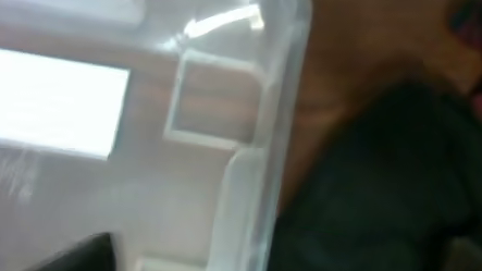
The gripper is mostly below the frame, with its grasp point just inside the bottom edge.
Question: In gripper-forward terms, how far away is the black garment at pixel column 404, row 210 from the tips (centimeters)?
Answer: 13.4 cm

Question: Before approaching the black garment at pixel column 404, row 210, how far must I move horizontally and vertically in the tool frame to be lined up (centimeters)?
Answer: Right 8.7 cm, down 8.3 cm

